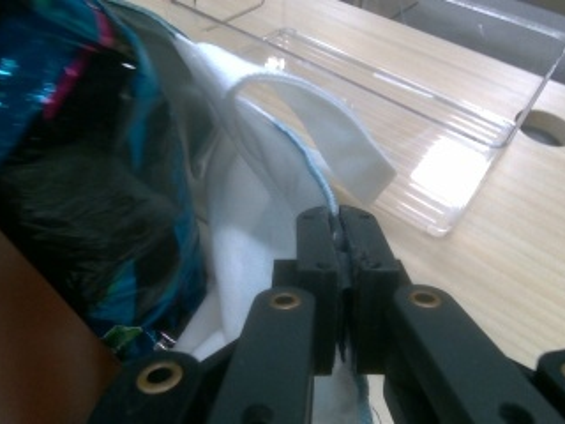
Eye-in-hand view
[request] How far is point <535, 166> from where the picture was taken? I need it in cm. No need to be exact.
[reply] 29
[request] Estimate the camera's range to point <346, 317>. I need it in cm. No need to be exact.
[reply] 8
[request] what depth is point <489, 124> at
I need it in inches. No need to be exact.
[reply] 13
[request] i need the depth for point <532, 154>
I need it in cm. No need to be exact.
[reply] 29
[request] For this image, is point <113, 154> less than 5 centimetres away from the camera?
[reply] no
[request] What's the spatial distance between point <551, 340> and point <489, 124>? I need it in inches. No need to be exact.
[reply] 7
